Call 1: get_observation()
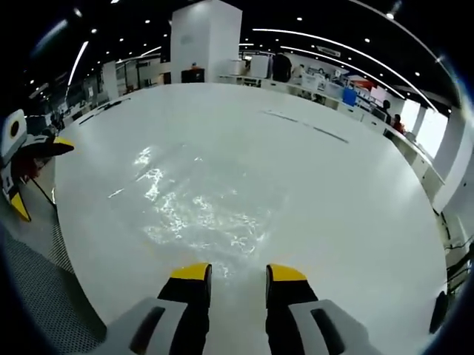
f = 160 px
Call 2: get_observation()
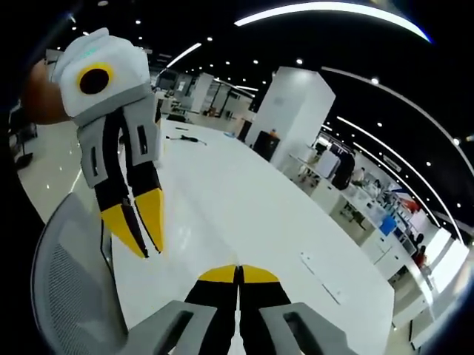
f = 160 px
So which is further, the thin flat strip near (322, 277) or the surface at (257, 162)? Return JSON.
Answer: {"value": "surface at (257, 162)"}
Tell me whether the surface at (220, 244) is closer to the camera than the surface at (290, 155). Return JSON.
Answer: {"value": true}
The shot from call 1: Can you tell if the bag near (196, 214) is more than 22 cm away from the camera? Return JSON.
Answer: {"value": false}
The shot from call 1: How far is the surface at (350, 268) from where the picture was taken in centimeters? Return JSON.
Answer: {"value_cm": 13}
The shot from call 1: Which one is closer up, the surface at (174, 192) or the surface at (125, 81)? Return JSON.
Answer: {"value": "surface at (174, 192)"}
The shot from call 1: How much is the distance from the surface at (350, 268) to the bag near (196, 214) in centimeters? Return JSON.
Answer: {"value_cm": 19}
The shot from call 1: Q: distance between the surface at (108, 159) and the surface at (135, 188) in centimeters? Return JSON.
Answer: {"value_cm": 15}
